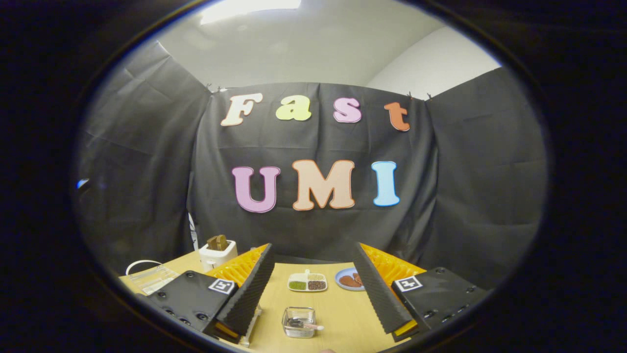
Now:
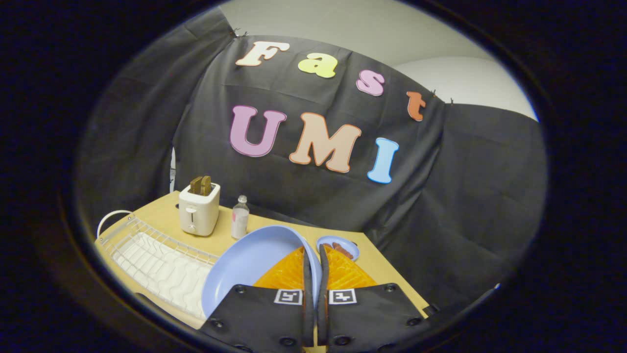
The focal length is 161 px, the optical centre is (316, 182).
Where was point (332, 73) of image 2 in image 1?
[308, 114]
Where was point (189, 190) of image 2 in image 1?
[207, 247]
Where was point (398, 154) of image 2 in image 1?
[398, 171]
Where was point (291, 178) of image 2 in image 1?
[301, 224]
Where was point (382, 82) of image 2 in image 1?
[357, 106]
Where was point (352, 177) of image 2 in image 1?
[359, 209]
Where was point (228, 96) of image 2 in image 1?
[224, 159]
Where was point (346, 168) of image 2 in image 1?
[350, 203]
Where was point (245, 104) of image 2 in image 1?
[241, 165]
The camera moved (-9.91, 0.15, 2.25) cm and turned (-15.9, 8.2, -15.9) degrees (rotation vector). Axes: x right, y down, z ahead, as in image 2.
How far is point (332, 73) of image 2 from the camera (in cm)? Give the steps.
In image 1: (308, 114)
Lens distortion: too large to triangulate
Depth by eye ≈ 71.8 cm
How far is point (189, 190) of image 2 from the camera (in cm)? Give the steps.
In image 1: (207, 247)
Lens distortion: too large to triangulate
Depth by eye ≈ 43.2 cm
